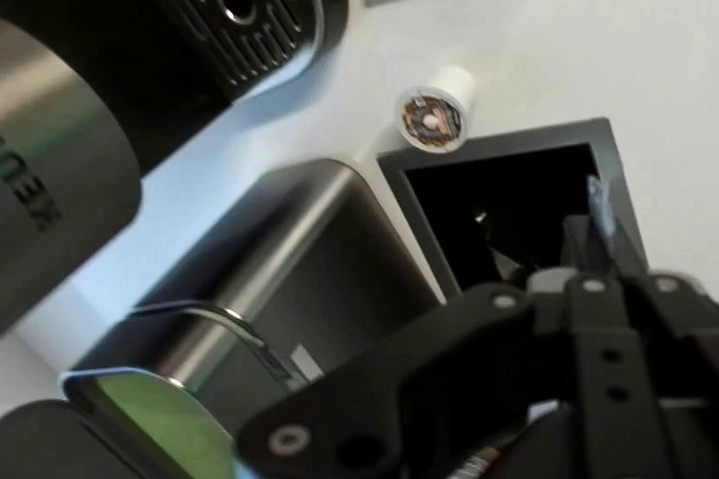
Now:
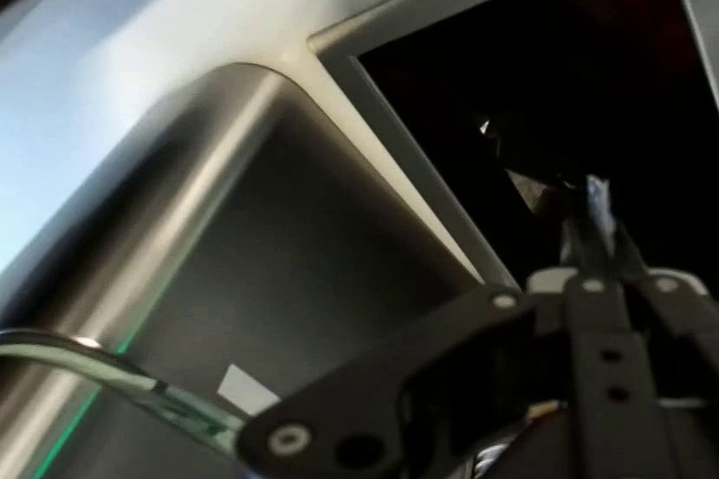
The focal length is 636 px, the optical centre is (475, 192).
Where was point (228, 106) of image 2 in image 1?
[320, 184]
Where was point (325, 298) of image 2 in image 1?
[353, 317]
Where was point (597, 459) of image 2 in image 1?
on the gripper
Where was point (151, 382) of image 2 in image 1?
[261, 343]
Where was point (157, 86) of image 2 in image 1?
[274, 160]
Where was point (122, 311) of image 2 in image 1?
[252, 301]
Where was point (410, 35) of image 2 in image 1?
[438, 165]
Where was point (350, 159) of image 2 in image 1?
[386, 230]
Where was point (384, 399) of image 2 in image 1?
on the gripper
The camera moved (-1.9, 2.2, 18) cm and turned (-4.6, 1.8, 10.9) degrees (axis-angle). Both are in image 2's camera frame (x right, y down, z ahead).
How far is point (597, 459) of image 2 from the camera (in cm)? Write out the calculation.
Match in image 1: it moves with the camera, so can't triangulate
Estimated depth ≈ 7.3 cm
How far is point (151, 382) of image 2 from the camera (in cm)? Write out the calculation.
Match in image 1: (261, 343)
Lens distortion: small
With the camera's turn undone = (261, 343) rotated by (4.6, -1.8, -10.9) degrees = (270, 331)
Parallax in x = 270 - 151 = 119 px
Pixels from centre = 270 - 475 = -205 px
Depth = (focal length × move right - pixels from centre × move ahead) / parallax = (636 × (-1.9) - (-205) × 18) / 119 = (-1208.4 - (-3690)) / 119 = 2481.6 / 119 = 20.9 cm
